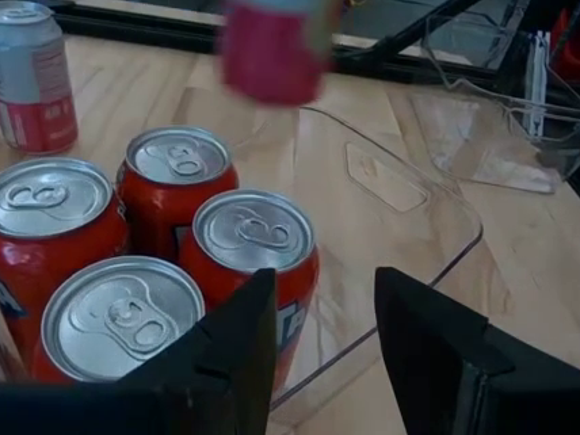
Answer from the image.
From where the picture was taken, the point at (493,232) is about 44 cm away.
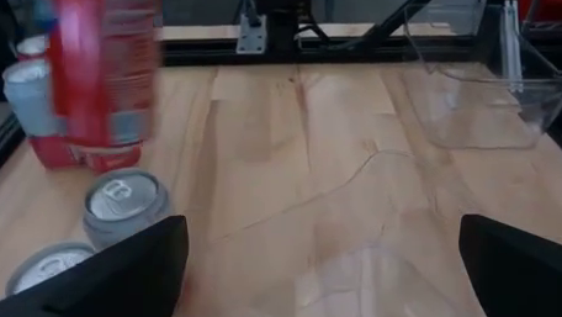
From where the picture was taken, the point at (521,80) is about 45 cm away.
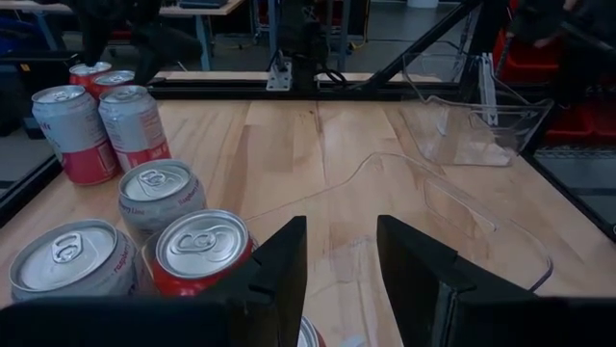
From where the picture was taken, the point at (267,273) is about 7 cm away.
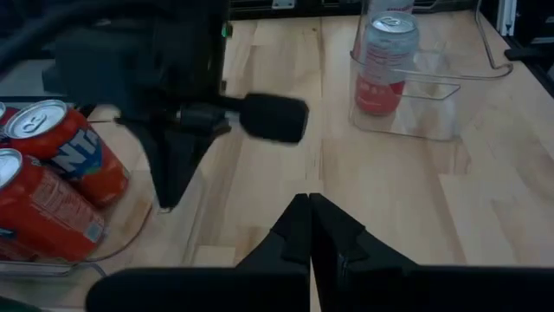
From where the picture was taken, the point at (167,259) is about 30 cm away.
